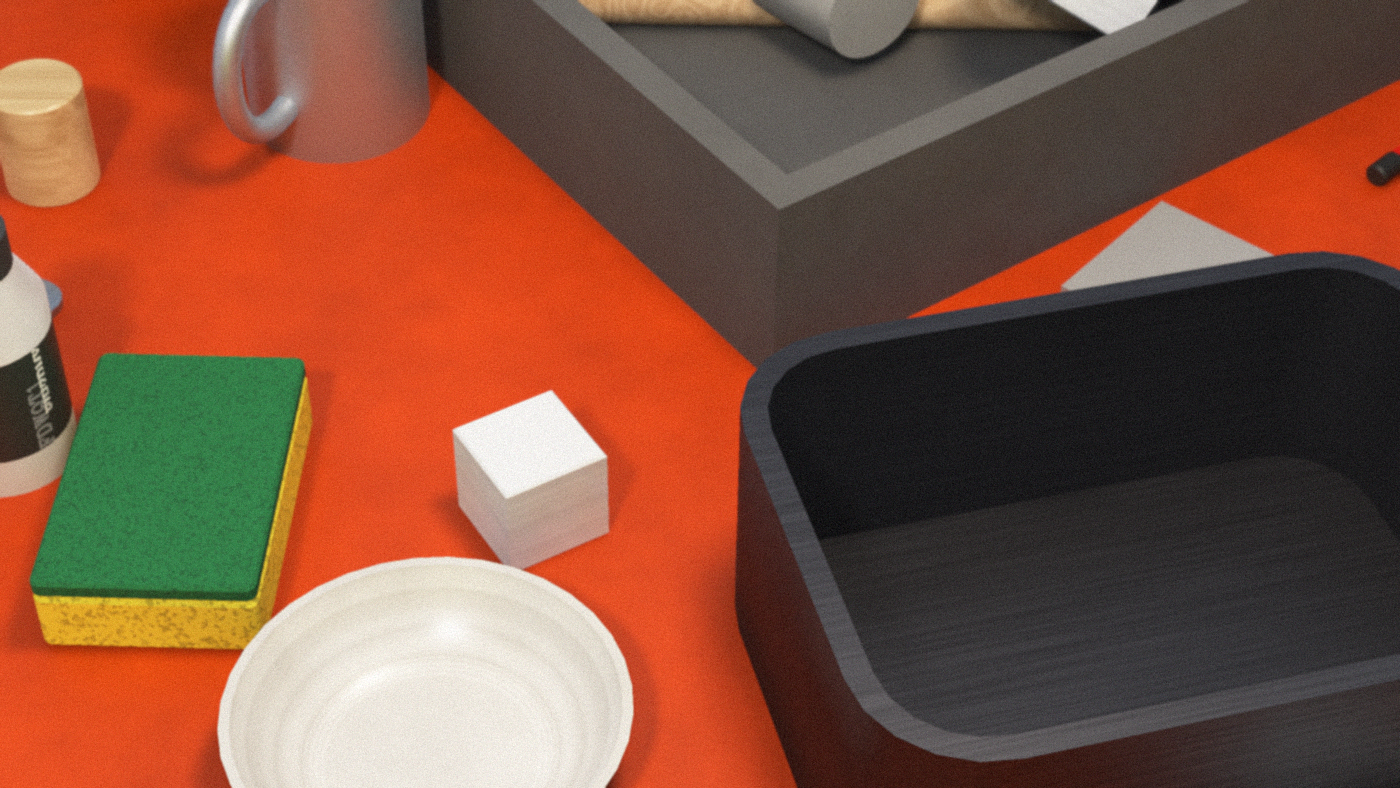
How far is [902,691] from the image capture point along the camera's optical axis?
0.717 metres

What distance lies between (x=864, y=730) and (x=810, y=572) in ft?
0.164

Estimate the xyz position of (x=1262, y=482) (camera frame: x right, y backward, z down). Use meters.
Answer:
(0.183, -0.783, 0.029)

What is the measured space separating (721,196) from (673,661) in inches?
6.40

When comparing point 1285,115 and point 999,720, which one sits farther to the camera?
point 1285,115

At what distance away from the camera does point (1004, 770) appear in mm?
599

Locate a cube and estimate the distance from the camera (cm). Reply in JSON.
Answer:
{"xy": [531, 481], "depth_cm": 73.4}

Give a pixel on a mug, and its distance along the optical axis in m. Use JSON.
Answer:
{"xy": [323, 76], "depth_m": 0.881}

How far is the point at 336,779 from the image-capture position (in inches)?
27.14

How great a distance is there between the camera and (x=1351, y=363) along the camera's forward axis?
2.487 feet

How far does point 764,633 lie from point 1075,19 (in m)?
0.361

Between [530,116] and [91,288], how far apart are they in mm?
171

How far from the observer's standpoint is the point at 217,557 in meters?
0.719

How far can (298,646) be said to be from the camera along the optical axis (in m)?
0.707

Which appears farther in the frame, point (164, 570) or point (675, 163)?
point (675, 163)

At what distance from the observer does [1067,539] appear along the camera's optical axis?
763 mm

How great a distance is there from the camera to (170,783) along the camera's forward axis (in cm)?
69.3

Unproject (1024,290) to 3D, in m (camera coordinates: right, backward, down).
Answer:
(0.115, -0.858, -0.037)

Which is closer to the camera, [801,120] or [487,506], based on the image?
[487,506]
